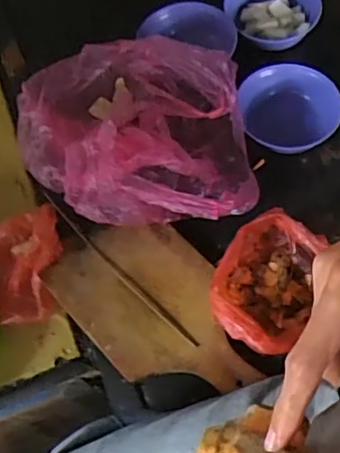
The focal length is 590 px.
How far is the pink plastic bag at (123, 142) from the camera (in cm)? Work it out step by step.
Edge pixels: (18, 130), (243, 130)
True size ≈ 30.1 cm
Size in the image = 243 - 18 = 225 px
Depth = focal length × true size / size in the image = 590 × 30.1 / 225 = 78.9 cm
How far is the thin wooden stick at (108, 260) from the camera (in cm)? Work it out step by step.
Edge pixels: (42, 194), (198, 346)
True size ≈ 26.9 cm
Size in the image = √((198 - 42)² + (346 - 194)²) = 218 px
Depth = focal length × true size / size in the image = 590 × 26.9 / 218 = 72.8 cm
